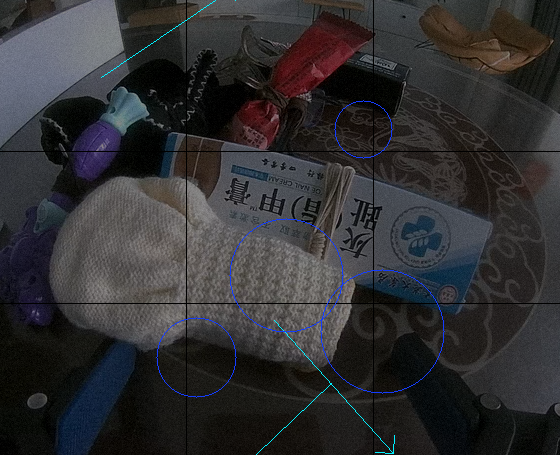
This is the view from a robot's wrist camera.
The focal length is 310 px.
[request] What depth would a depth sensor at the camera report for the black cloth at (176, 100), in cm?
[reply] 16.5 cm.
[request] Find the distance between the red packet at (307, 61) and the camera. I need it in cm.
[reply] 16.3 cm.
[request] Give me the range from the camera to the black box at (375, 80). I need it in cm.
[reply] 22.7 cm.
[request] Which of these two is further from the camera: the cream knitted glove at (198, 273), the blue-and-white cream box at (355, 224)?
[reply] The blue-and-white cream box.
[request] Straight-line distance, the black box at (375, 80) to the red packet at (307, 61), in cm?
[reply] 9.3 cm.
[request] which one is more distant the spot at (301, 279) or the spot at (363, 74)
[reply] The spot at (363, 74).
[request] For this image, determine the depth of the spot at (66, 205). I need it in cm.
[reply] 12.9 cm.
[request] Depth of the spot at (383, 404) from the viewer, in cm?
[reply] 10.7 cm.
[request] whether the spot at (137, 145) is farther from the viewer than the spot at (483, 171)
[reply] No.
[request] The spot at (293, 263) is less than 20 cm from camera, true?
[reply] Yes.
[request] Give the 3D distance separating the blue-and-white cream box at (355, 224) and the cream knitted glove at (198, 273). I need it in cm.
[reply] 6.6 cm.
